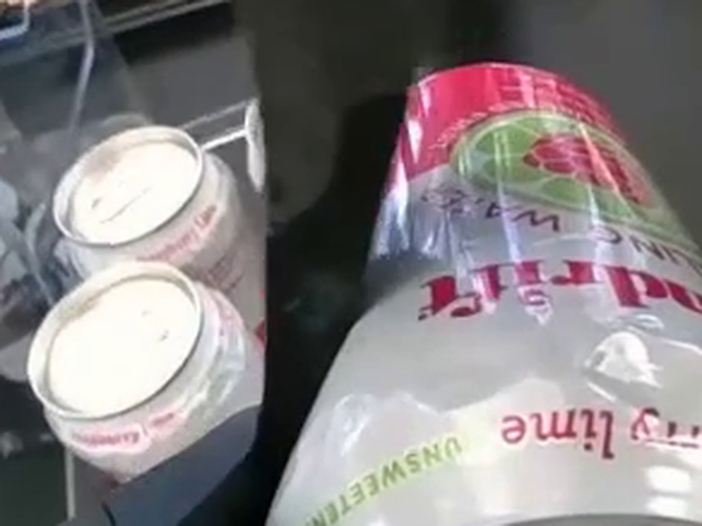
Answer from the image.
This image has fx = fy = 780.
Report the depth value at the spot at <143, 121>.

52.3 cm

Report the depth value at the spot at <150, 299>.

26.2 cm

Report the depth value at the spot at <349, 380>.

8.0 cm

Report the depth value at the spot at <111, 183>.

29.0 cm

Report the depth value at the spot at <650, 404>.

6.6 cm

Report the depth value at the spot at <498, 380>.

7.0 cm

